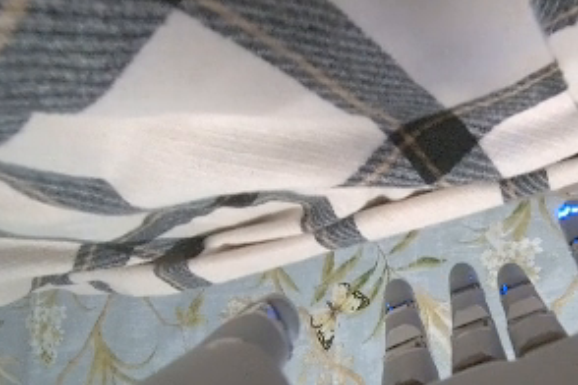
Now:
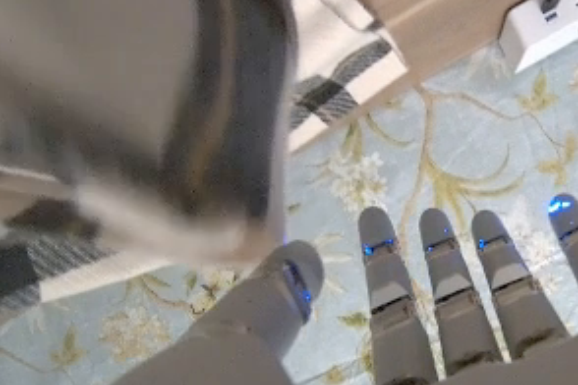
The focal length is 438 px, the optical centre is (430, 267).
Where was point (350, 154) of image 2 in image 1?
[511, 230]
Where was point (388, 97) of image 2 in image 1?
[571, 189]
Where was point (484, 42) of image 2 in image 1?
out of view
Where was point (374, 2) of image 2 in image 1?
out of view
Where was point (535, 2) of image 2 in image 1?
out of view
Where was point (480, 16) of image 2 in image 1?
out of view
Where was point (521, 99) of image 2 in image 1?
out of view
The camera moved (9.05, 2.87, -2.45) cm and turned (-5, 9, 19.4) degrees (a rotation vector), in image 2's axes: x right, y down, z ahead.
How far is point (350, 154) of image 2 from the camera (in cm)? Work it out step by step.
Match in image 1: (511, 230)
Lens distortion: small, but non-square pixels can throw off triangulation
Depth ≈ 55.5 cm
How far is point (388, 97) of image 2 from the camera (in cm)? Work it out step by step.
Match in image 1: (571, 189)
Lens distortion: small, but non-square pixels can throw off triangulation
Depth ≈ 54.0 cm
